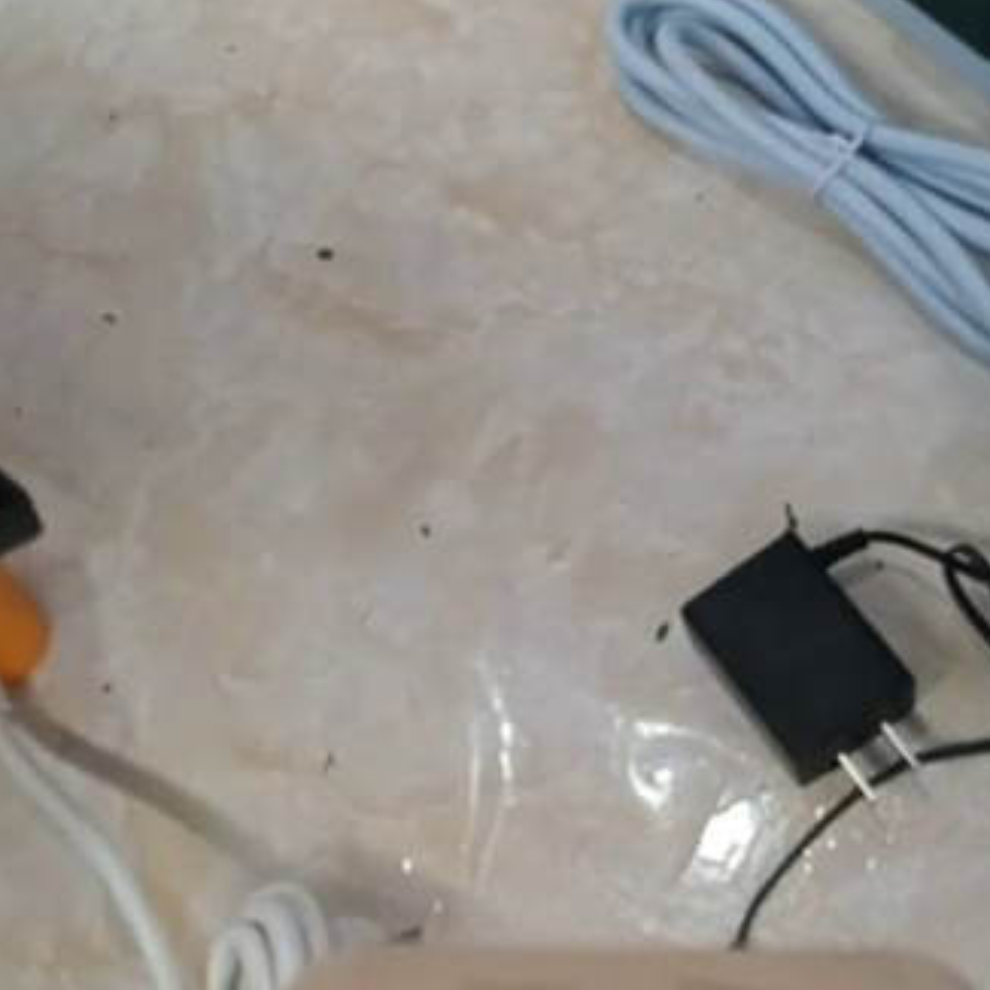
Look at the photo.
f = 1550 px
From the image, the width of the black adapter plug at (809,672) is estimated at 0.035 m.
From the viewpoint of this photo, the black adapter plug at (809,672) is 0.357 m away.
At full length, the black adapter plug at (809,672) measures close to 0.052 m.
